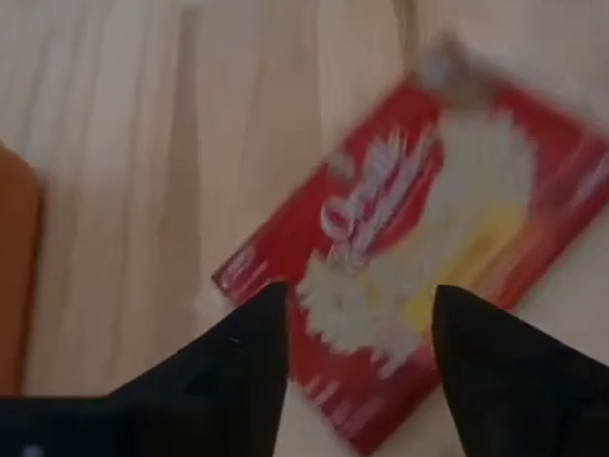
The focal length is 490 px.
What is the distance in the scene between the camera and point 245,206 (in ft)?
0.847

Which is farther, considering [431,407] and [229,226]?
[229,226]

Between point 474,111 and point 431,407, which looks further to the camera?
point 474,111

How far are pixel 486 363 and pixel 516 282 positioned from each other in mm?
127

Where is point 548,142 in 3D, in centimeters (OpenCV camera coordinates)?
(10.7, -3.8, 21.0)

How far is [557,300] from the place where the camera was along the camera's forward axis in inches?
7.55

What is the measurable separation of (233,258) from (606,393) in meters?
0.195

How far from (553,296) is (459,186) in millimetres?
60

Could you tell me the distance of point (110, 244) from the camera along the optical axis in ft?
0.920

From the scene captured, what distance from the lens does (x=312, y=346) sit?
0.697ft

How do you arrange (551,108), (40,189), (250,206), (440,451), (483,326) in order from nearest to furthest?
1. (483,326)
2. (440,451)
3. (551,108)
4. (250,206)
5. (40,189)

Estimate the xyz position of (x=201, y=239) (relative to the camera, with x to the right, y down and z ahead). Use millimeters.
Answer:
(-53, 6, 260)

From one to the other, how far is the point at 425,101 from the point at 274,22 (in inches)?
4.56

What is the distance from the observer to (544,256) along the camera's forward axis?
0.632ft

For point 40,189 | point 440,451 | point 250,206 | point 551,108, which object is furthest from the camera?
point 40,189

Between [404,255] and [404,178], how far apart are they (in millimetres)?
36

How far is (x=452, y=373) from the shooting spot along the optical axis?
0.093 metres

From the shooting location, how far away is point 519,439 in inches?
2.75

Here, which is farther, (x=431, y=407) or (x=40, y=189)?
(x=40, y=189)

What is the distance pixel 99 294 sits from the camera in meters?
0.271

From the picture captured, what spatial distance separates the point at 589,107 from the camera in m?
0.213

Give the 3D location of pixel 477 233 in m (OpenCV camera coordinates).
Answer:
(0.073, 0.002, 0.205)

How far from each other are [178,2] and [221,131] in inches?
4.59
